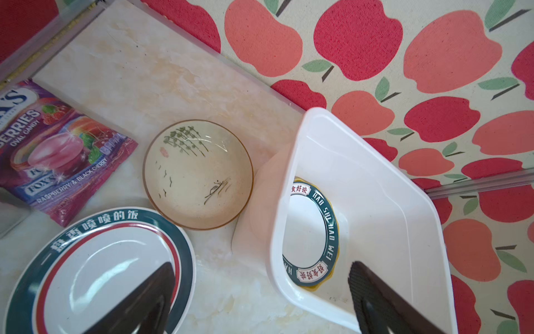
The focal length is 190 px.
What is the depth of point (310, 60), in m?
0.447
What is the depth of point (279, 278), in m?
0.165
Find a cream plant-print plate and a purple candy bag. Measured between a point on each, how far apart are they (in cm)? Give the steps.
Cream plant-print plate: at (198, 173), depth: about 32.8 cm
Purple candy bag: at (58, 150), depth: about 22.8 cm
Difference in the image plane: about 14.0 cm
Depth difference = 32.8 - 22.8 = 10.0 cm
Total distance = sqrt(difference in the image plane^2 + depth difference^2) = sqrt(14.0^2 + 10.0^2) = 17.2 cm
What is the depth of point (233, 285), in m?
0.306
